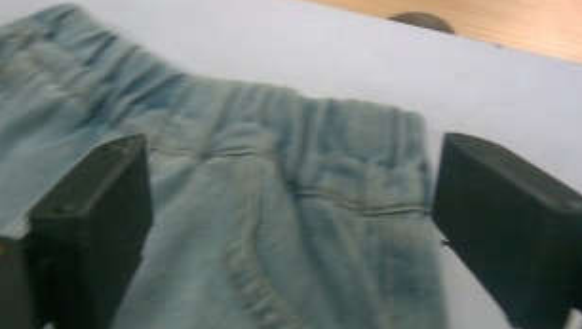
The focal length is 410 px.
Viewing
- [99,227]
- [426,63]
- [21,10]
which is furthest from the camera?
[21,10]

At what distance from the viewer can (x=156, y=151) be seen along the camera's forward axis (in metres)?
0.186

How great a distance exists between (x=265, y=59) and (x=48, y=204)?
0.633 ft

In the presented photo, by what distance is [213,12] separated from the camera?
0.904 ft

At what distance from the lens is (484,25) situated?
27.5 centimetres

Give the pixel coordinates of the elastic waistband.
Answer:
[290,185]

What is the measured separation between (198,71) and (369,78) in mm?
99

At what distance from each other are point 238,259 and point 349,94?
119 millimetres

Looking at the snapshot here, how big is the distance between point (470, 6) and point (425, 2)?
0.030m

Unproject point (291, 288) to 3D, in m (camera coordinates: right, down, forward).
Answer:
(0.000, 0.040, 0.135)

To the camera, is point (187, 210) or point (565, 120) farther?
point (565, 120)

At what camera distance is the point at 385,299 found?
5.43 inches

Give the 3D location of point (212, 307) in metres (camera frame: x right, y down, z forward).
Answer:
(-0.025, 0.045, 0.130)

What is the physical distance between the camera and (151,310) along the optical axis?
0.135 metres

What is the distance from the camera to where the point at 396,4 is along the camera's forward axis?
0.295 meters

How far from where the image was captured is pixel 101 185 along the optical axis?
0.073m

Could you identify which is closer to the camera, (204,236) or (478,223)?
(478,223)

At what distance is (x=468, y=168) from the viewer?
0.290 feet
